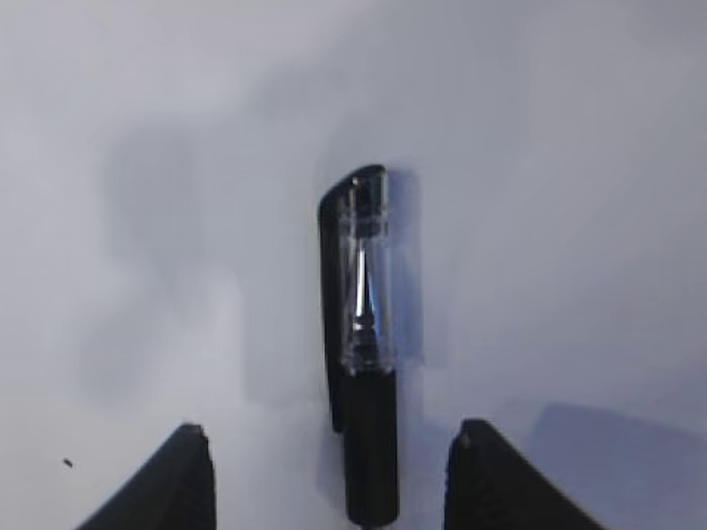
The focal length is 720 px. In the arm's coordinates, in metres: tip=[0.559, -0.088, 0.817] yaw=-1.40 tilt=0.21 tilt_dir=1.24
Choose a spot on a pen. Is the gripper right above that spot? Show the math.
Pen: at (363, 349)
Spot straight below the gripper: (336, 405)
Gap right in the picture ~ 0.005 m
Gap up in the picture ~ 0.011 m
Picture right, in the arm's axes = (cos(yaw), sin(yaw)) = (cos(-1.40), sin(-1.40)) = (0.170, -0.985)
Picture up, in the arm's axes = (-sin(yaw), cos(yaw)) = (0.985, 0.170)
Move = gap right * picture right + gap up * picture up = 0.005 * (0.170, -0.985) + 0.011 * (0.985, 0.170) = (0.012, -0.003) m
Goal = tip + move = (0.559, -0.088) + (0.012, -0.003) = (0.571, -0.091) m
Length of the move = sqrt(0.012**2 + (-0.003)**2) = 0.012 m
Lined up (within 0.02 m)? 0.012 < 0.02, so yes
